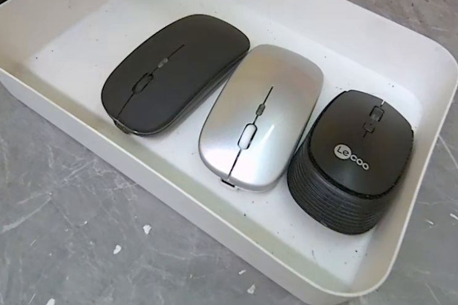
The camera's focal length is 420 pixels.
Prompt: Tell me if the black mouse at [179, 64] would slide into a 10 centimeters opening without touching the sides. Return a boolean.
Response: True

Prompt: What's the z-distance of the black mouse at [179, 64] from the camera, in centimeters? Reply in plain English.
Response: The depth of the black mouse at [179, 64] is 28.5 centimeters.

